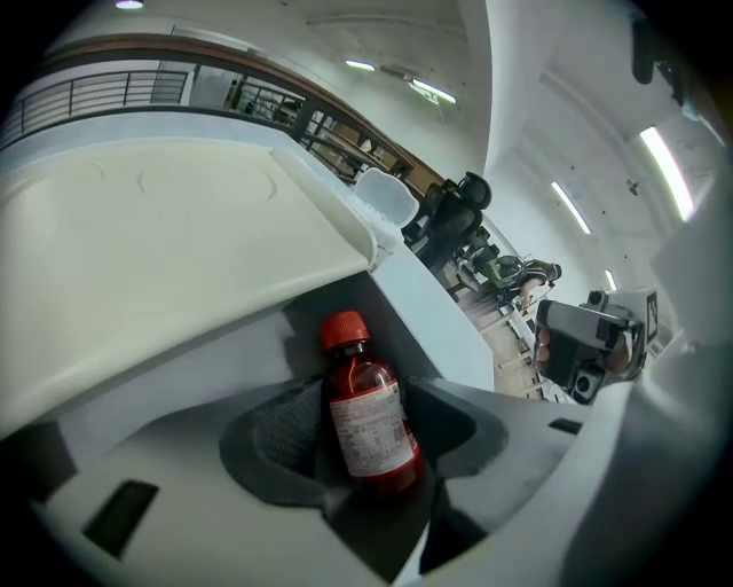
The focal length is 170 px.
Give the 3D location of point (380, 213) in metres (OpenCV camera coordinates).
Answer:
(0.016, -0.083, 0.171)

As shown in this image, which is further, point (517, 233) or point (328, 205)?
point (517, 233)

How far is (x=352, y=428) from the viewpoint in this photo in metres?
0.07

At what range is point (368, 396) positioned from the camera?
2.87 inches

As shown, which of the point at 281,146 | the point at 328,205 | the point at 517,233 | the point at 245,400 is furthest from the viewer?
the point at 517,233

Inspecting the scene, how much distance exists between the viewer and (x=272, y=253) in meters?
0.07

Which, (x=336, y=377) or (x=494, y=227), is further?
(x=494, y=227)

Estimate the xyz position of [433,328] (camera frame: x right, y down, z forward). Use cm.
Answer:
(10.6, 5.5, 25.6)

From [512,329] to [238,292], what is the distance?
4.95 metres

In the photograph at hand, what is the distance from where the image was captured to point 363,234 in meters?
0.10

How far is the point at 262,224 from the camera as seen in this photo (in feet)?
0.23

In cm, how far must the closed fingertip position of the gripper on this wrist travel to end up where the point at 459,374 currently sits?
18.9

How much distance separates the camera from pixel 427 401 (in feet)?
0.24

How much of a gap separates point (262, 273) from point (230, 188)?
0.06 meters

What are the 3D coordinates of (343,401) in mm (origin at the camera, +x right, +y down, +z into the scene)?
(-11, 52, 74)

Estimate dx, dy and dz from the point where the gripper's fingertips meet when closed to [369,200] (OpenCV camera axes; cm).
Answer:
(-0.4, -15.2, 6.0)

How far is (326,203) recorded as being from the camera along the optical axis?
0.10m

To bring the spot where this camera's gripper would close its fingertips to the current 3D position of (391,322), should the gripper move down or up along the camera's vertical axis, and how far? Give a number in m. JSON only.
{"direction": "up", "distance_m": 0.035}

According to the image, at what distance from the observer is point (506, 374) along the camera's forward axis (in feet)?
7.24

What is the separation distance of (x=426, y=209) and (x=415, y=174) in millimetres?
3393

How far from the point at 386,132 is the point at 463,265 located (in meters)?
4.60

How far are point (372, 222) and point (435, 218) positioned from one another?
1.23 m

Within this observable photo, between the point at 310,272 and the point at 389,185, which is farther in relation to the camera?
the point at 389,185

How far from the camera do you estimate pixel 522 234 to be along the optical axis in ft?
11.01

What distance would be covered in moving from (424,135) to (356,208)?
5.81 metres

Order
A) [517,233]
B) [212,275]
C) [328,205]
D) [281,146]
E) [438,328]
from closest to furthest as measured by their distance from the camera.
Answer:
1. [212,275]
2. [328,205]
3. [438,328]
4. [281,146]
5. [517,233]

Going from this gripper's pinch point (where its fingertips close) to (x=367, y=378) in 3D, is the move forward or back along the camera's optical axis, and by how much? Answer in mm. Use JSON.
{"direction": "back", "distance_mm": 29}
